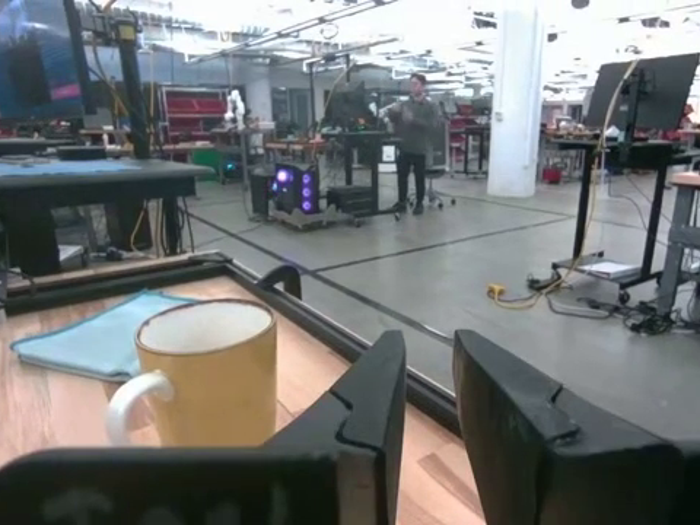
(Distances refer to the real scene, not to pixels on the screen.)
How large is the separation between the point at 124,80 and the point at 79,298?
1.001 metres

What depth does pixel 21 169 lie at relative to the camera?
3.528ft

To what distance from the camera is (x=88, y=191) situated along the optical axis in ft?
3.344

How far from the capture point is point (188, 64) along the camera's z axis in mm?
5212

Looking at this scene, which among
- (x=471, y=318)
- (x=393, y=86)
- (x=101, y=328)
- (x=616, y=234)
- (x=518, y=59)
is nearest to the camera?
(x=101, y=328)

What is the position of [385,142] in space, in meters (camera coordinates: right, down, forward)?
(0.376, -1.239, 4.857)

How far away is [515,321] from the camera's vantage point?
8.615 ft

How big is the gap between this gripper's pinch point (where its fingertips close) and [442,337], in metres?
2.393

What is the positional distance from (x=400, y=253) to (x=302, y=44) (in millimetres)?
3039

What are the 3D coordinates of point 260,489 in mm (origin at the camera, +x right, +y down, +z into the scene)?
(-7, 17, 36)

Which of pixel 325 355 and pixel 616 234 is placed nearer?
pixel 325 355

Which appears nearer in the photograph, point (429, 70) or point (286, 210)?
point (286, 210)

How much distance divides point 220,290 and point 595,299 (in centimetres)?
280.8

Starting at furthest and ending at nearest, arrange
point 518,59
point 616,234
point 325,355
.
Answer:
point 518,59, point 616,234, point 325,355

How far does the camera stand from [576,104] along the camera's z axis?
5.242 metres

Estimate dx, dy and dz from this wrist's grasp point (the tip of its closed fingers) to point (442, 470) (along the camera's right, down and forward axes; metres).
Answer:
(0.053, 0.140, 0.247)

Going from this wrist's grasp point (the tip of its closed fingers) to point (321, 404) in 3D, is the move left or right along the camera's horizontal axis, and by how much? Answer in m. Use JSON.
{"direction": "left", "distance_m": 0.022}

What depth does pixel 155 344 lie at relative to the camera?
0.309 metres

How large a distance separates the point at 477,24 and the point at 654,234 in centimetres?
381.7

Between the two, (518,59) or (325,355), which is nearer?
(325,355)

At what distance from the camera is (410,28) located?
5.491m

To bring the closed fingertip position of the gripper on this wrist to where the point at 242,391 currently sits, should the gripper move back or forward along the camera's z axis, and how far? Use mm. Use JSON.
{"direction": "forward", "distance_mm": 208}

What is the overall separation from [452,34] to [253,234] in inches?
135.90

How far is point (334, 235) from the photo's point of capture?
447.6 cm

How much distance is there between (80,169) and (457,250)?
3.263 m

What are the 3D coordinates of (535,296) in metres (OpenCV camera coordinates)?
(1.196, 0.220, 2.953)

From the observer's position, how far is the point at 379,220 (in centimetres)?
500.6
